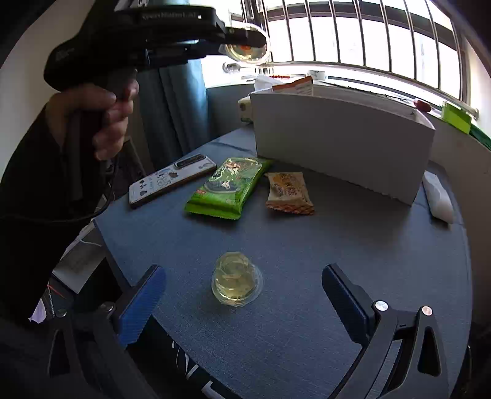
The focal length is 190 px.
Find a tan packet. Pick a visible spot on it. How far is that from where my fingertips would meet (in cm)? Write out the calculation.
Where the fingertips would meet: pixel (243, 264), depth: about 12.9 cm
Tan packet: pixel (288, 193), depth: about 22.2 cm
Ahead = object depth - fingertip depth = 22.2 - 12.9 = 9.3 cm
Right of the fingertips: about 5.5 cm
Down from the fingertips: about -5.9 cm
Straight-line distance = sqrt(ahead^2 + right^2 + down^2) = sqrt(9.3^2 + 5.5^2 + (-5.9)^2) = 12.3 cm
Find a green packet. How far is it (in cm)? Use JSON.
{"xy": [227, 187], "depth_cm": 25.1}
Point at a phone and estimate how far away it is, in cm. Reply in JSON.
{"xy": [172, 181], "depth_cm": 29.5}
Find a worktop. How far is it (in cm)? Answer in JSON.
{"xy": [307, 276], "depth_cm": 15.8}
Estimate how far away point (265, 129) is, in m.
0.293
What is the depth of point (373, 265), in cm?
14.9
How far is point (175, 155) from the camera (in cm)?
79.1
